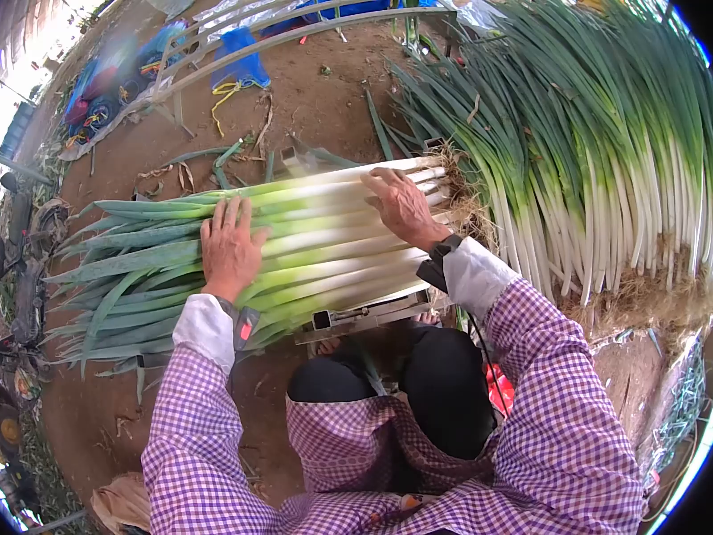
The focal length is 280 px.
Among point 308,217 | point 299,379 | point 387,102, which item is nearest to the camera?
point 299,379

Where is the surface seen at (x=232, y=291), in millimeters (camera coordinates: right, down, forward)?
(-176, 36, 362)

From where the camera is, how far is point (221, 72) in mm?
923

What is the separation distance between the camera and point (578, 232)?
1.940 ft

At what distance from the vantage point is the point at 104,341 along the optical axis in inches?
14.73

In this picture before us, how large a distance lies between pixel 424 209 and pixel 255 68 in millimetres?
1085

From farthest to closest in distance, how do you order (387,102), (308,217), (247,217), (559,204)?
(387,102) > (559,204) > (308,217) > (247,217)

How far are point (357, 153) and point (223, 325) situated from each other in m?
0.77

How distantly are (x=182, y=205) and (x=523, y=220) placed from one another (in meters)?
0.84

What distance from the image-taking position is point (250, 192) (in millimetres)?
470

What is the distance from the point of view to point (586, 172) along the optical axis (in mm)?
539

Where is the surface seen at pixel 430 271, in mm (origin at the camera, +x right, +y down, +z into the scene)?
(116, 7, 418)

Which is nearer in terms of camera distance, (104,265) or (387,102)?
(104,265)

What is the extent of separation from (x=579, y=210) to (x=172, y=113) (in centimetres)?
148.0

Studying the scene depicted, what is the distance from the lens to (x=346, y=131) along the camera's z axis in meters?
0.93

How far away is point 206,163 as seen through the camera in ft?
3.13

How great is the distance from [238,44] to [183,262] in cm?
97.2

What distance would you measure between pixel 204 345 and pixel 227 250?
15.0 centimetres

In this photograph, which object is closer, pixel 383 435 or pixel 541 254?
pixel 383 435

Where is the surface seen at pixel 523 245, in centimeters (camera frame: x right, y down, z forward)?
(47.6, -5.9, 67.6)

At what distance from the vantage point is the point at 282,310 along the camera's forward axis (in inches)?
16.87

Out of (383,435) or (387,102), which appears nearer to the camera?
(383,435)

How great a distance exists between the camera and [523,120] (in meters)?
0.64
